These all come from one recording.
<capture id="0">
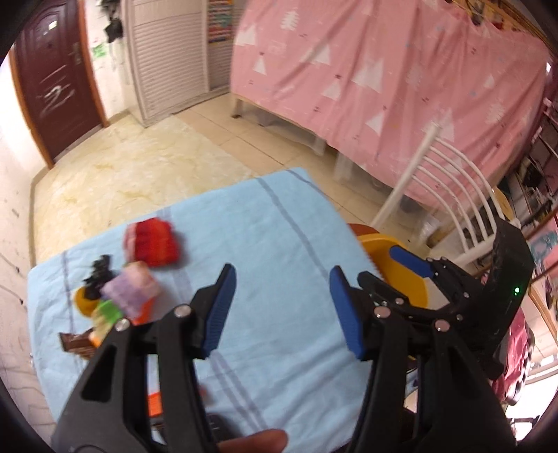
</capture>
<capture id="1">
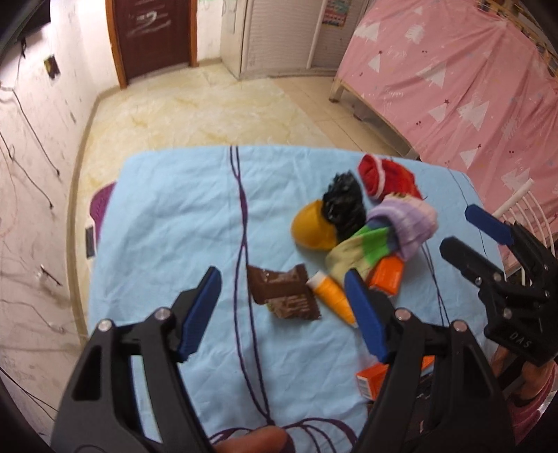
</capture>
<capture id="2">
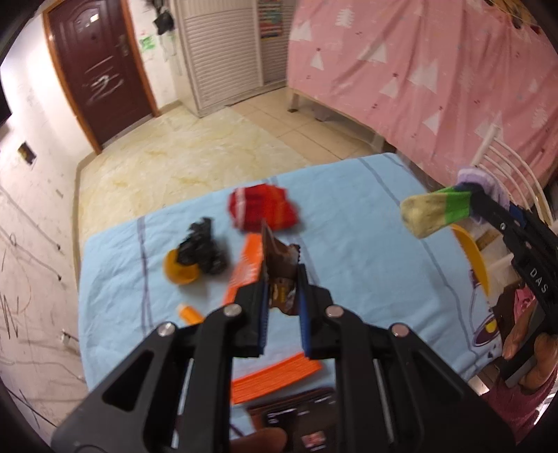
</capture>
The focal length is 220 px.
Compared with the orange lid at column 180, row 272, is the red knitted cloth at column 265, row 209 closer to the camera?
nope
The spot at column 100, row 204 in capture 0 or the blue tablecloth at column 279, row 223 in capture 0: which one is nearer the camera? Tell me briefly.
Closer: the blue tablecloth at column 279, row 223 in capture 0
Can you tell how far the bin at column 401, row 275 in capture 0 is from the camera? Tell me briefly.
0.451 m or so.
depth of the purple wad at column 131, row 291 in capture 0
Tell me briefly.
About 0.169 m from the camera.
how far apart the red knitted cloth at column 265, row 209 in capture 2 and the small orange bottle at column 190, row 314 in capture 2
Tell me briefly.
Roughly 0.149 m.
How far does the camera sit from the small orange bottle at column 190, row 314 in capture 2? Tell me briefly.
Around 0.193 m.
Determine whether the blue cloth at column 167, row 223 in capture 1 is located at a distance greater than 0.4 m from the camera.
nope
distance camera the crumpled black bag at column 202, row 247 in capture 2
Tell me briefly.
Depth: 0.216 m.
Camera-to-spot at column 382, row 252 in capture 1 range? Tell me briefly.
Maybe 0.168 m.
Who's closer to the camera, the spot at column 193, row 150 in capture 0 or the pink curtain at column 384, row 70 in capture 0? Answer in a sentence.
It looks like the pink curtain at column 384, row 70 in capture 0 is nearer.
